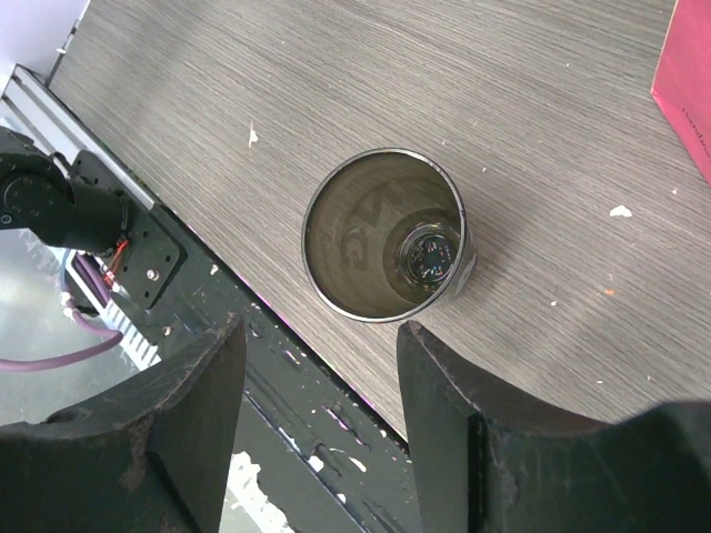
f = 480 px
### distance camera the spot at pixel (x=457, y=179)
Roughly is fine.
Approximately 324 mm.

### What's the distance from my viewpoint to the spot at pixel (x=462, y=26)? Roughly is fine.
Roughly 336 mm from the viewpoint.

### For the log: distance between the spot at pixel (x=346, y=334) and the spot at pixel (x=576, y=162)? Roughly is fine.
About 185 mm, straight-line.

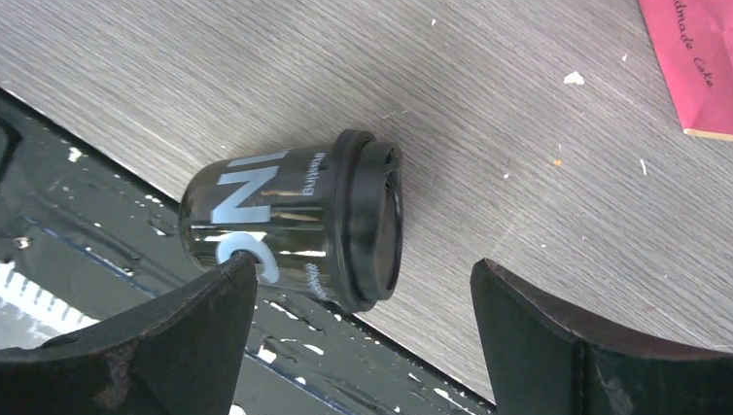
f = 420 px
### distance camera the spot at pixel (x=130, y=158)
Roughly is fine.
Approximately 263 mm.

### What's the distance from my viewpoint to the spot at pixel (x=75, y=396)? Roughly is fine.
Roughly 58 mm from the viewpoint.

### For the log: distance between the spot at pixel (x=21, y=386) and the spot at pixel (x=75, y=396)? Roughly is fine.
About 10 mm, straight-line.

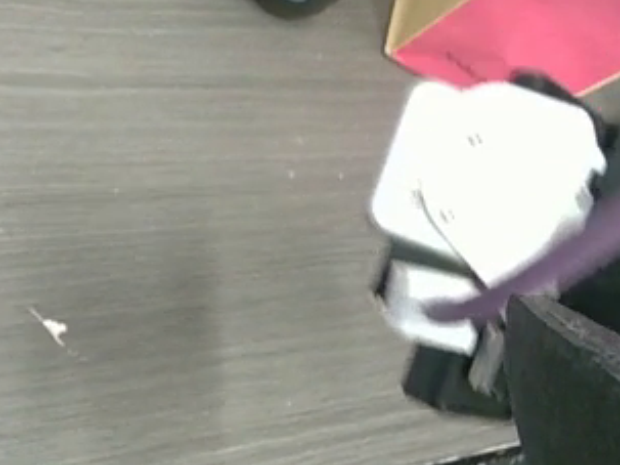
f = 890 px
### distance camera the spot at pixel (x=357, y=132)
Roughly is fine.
Approximately 549 mm.

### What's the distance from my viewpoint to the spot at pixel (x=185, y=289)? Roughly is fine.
Roughly 459 mm from the viewpoint.

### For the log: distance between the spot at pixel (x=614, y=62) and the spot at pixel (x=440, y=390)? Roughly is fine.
About 337 mm, straight-line.

